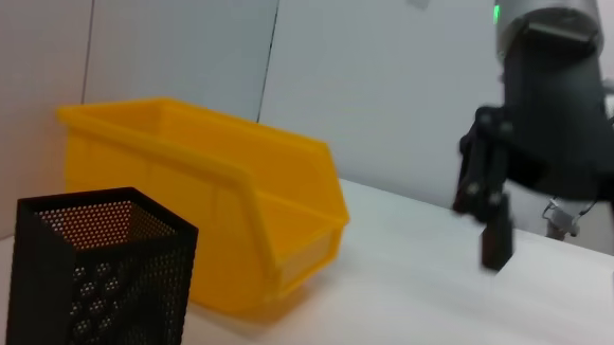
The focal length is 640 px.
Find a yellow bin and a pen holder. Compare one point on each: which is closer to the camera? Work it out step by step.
Yellow bin: pixel (213, 201), depth ≈ 46.2 cm
Pen holder: pixel (96, 296), depth ≈ 31.7 cm
Depths: 31.7 < 46.2
Closer to the camera: pen holder
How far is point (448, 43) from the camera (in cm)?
86.9
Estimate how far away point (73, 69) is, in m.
0.57
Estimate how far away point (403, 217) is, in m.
0.79
